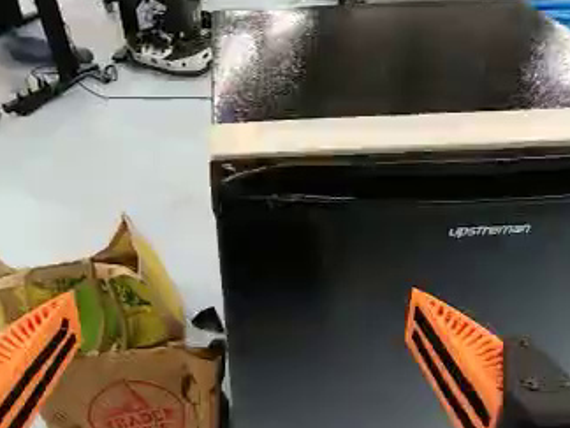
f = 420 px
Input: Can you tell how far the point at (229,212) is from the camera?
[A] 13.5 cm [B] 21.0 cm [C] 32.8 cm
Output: [C] 32.8 cm
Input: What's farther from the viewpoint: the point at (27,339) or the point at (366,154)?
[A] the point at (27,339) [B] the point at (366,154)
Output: [B] the point at (366,154)
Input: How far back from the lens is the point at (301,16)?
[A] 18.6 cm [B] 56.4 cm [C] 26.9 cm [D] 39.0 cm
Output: [B] 56.4 cm
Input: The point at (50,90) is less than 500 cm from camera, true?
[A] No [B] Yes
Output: [B] Yes
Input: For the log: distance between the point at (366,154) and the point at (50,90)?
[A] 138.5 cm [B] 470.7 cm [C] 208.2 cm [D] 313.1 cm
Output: [C] 208.2 cm
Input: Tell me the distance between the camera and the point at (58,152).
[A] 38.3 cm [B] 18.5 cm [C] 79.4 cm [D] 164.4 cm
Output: [D] 164.4 cm
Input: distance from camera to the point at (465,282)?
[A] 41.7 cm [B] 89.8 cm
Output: [A] 41.7 cm
